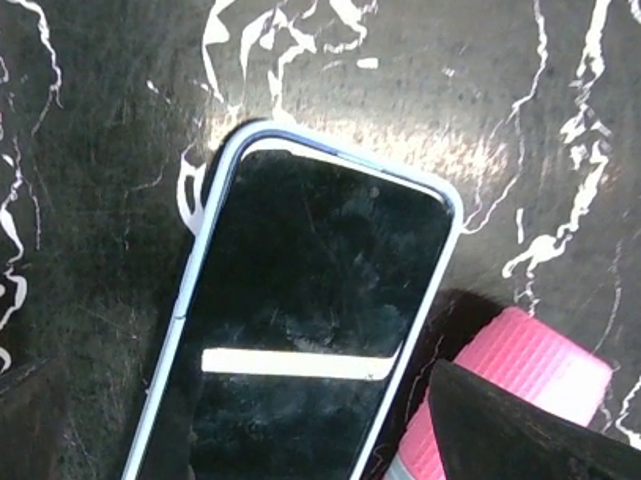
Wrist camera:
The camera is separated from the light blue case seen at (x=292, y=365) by 19.1 centimeters.
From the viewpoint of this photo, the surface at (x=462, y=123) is 20.0 centimeters away.
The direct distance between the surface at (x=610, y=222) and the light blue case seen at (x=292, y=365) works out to 11.9 centimeters.
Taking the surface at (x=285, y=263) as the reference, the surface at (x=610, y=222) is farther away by 3.6 centimeters.
